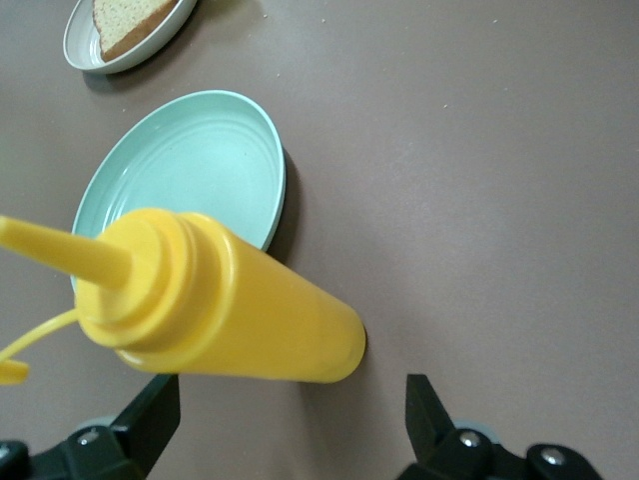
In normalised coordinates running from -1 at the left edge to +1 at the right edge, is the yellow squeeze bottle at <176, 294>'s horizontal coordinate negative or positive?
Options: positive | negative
negative
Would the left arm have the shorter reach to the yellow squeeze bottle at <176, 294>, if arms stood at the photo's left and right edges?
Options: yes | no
yes
